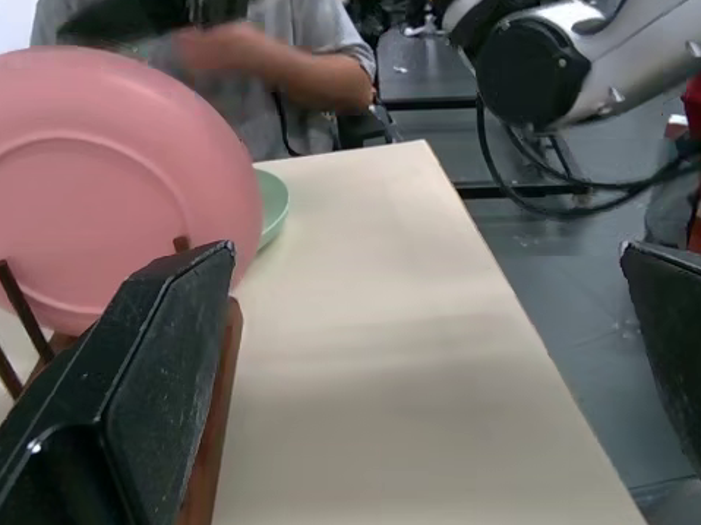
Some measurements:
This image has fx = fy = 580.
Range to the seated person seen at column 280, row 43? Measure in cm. Around 86.4 centimeters.
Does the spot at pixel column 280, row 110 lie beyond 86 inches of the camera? Nope.
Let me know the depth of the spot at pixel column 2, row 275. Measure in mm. Around 334 millimeters.
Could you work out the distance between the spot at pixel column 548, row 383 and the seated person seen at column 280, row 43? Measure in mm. Around 703 millimeters.
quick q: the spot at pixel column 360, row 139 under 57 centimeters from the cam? Nope.
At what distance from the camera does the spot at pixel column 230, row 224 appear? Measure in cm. Around 34.2 centimeters.
